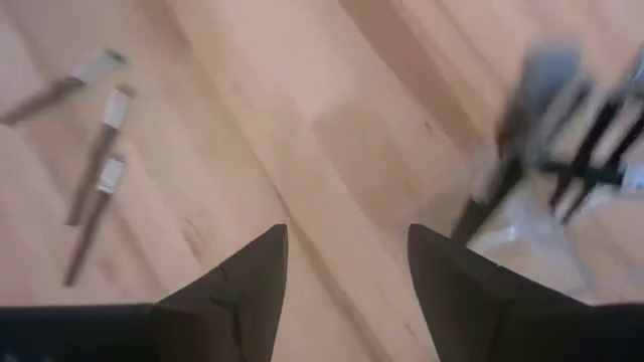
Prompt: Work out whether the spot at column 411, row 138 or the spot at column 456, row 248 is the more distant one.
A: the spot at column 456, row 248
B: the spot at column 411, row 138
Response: B: the spot at column 411, row 138

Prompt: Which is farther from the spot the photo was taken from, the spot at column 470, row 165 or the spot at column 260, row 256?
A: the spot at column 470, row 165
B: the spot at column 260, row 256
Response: A: the spot at column 470, row 165

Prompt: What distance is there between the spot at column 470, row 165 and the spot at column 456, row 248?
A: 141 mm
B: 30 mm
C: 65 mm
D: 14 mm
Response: A: 141 mm

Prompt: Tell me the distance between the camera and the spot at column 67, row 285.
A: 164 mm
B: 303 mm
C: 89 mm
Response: B: 303 mm

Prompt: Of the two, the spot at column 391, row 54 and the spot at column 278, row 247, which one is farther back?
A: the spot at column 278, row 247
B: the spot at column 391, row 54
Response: B: the spot at column 391, row 54

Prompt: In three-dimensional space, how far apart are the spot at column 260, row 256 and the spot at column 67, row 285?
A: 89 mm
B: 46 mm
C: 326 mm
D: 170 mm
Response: C: 326 mm

